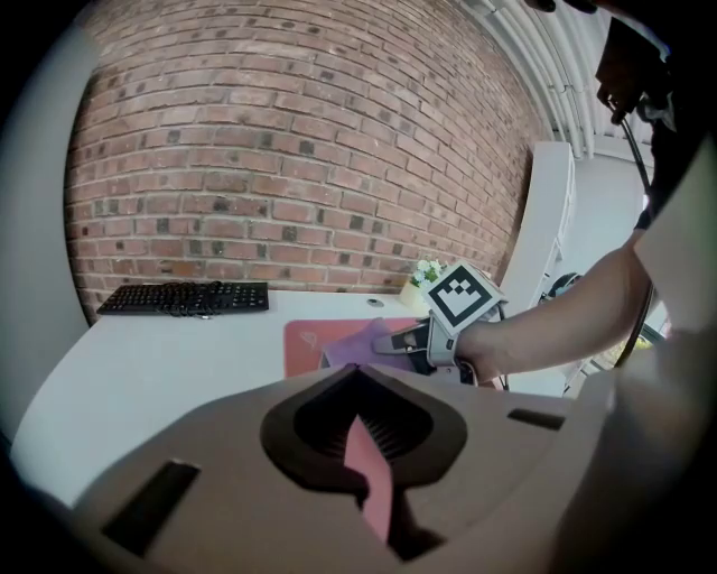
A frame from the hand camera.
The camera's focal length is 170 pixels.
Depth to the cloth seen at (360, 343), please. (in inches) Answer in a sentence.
By my estimate, the cloth seen at (360, 343) is 11.0 inches from the camera.
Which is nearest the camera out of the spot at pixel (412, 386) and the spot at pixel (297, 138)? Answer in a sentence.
In this photo, of the spot at pixel (412, 386) and the spot at pixel (297, 138), the one closer to the camera is the spot at pixel (412, 386).
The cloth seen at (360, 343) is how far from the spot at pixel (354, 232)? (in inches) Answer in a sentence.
The estimated distance from the cloth seen at (360, 343) to the spot at pixel (354, 232) is 13.8 inches.
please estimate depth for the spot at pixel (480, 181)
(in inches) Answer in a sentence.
By my estimate, the spot at pixel (480, 181) is 24.4 inches from the camera.
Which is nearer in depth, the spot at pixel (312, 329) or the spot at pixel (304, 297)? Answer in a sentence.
Between the spot at pixel (312, 329) and the spot at pixel (304, 297), the one more in the foreground is the spot at pixel (312, 329).
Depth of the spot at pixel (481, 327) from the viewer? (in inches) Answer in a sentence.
The camera is separated from the spot at pixel (481, 327) by 6.1 inches.
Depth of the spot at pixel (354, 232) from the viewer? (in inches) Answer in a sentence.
Measured from the camera, the spot at pixel (354, 232) is 20.1 inches away.
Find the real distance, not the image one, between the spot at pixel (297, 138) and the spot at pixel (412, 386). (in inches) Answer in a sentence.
The distance separating the spot at pixel (297, 138) and the spot at pixel (412, 386) is roughly 20.8 inches.
